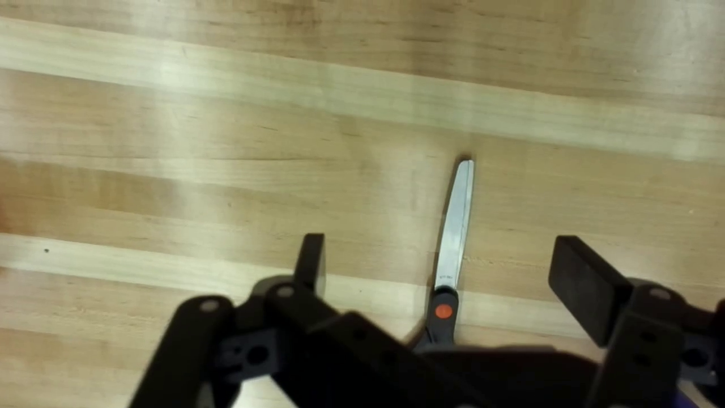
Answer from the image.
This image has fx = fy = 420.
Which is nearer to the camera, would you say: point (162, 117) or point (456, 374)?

Point (456, 374)

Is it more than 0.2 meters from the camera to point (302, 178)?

Yes

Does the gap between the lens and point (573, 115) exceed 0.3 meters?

No

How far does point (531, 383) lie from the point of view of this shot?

About 0.085 meters

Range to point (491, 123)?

About 0.235 meters

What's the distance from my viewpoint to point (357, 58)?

About 0.223 meters

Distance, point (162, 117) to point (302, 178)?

About 0.086 meters

